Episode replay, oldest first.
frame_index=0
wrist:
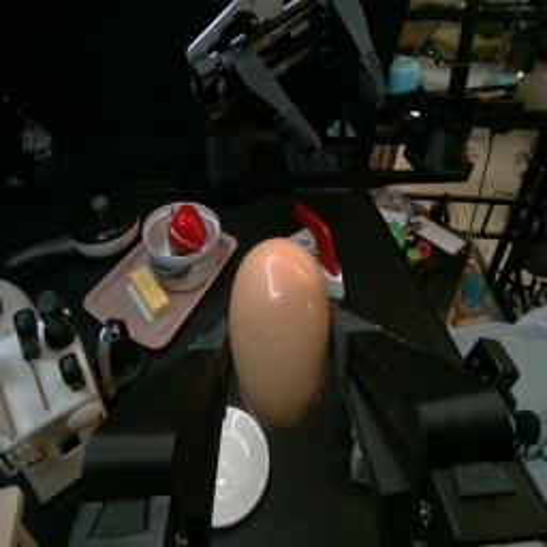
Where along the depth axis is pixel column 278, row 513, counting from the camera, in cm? 33.9
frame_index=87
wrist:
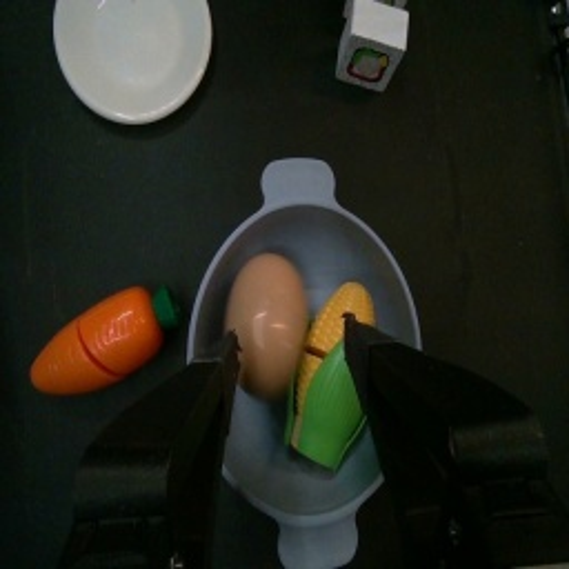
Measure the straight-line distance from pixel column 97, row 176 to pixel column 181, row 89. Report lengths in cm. 7.5
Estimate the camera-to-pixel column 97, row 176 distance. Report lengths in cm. 24.2
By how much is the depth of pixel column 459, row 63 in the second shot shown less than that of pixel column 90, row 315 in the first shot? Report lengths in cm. 19.2
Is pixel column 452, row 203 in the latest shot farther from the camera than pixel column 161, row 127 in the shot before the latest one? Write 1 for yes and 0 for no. 0
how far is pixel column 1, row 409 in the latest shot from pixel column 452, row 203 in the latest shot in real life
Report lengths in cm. 33.7
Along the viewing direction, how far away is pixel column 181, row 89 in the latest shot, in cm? 24.7
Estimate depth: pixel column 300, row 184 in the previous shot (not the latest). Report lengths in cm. 71.5
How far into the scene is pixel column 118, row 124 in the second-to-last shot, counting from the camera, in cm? 77.7
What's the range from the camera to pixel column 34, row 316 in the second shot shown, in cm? 22.9
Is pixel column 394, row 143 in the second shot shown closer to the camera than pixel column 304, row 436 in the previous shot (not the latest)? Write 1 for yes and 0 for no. 1
